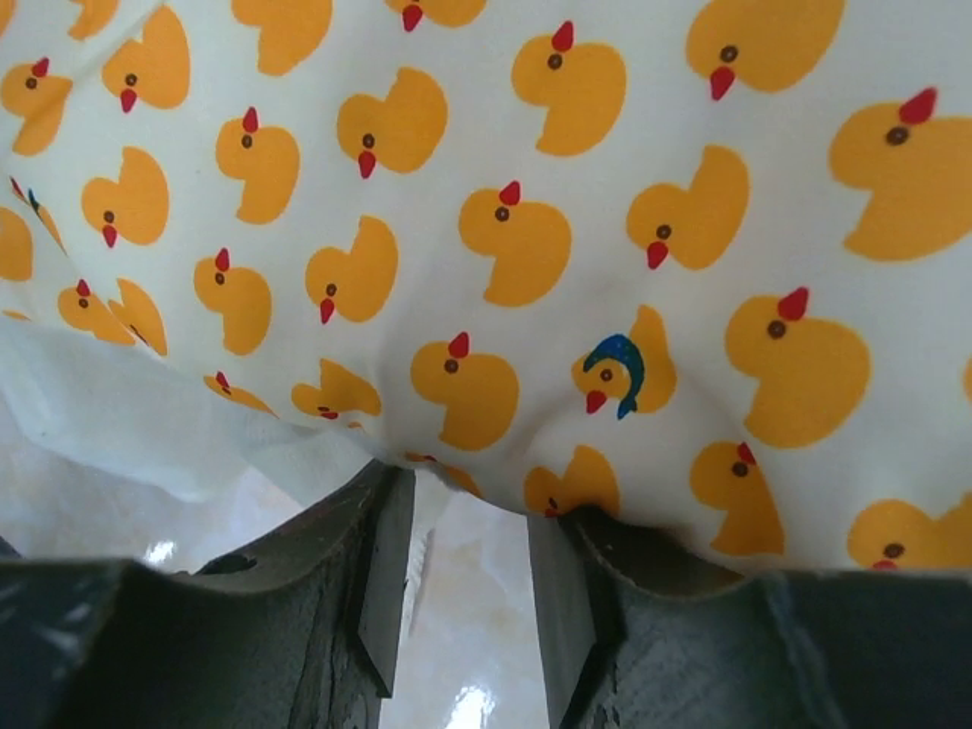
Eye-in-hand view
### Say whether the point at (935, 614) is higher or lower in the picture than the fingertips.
Lower

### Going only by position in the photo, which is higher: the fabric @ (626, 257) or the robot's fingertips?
The fabric @ (626, 257)

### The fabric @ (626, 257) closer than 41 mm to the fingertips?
No

